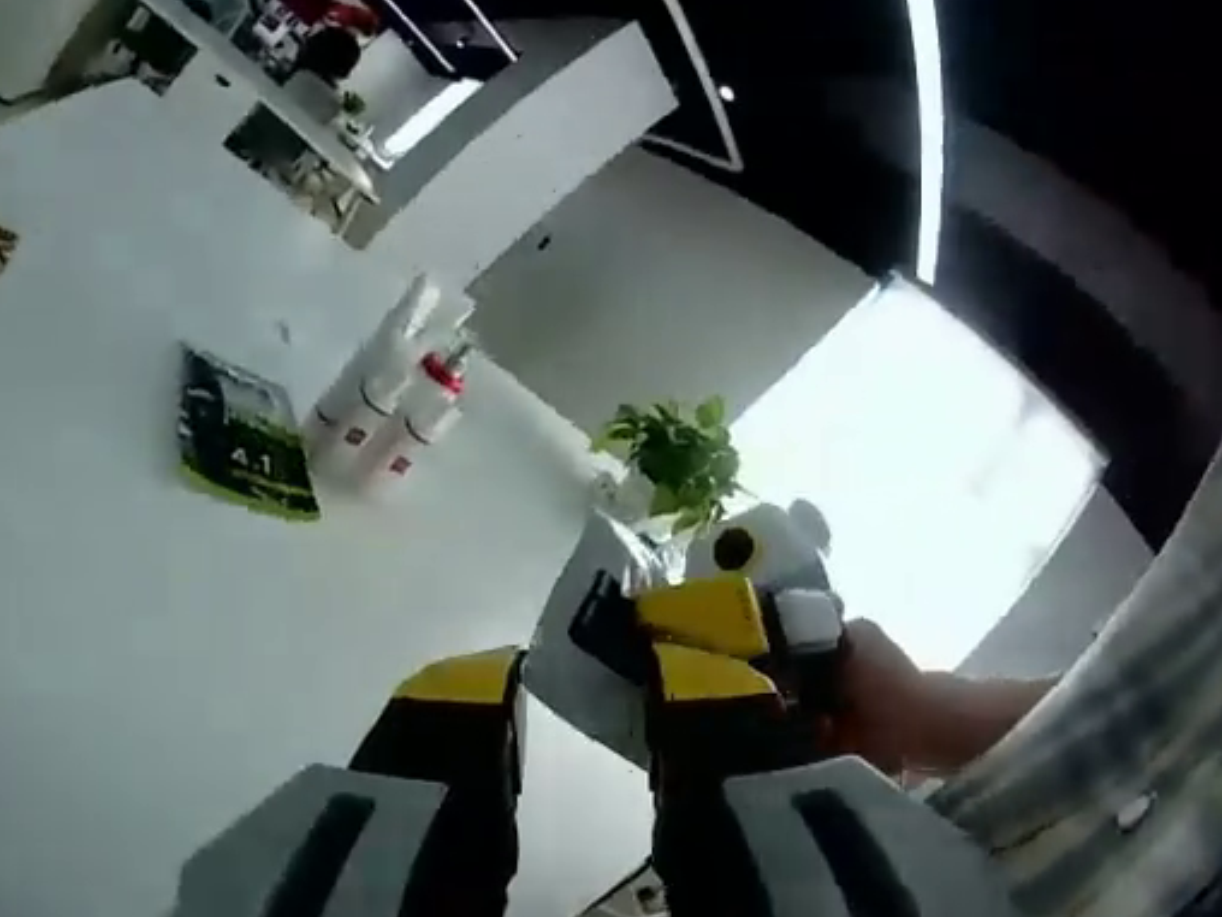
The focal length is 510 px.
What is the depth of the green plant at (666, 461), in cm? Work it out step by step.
True size ≈ 31.4 cm
Edges: (661, 403), (674, 532)
Size in pixels = √((674 − 661)² + (532 − 403)²) = 130 px
Distance = focal length × true size ÷ size in pixels = 510 × 31.4 ÷ 130 = 123.2 cm
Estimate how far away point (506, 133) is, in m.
2.434
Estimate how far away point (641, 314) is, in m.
3.101
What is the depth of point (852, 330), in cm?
251.0
